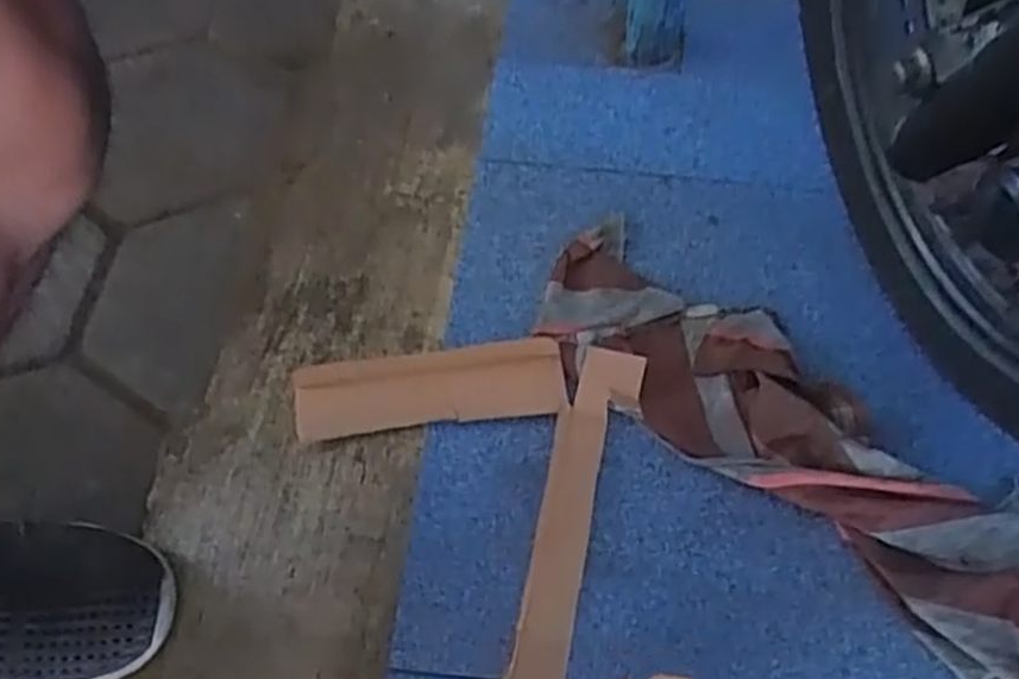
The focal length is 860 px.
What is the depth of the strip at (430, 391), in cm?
56.8
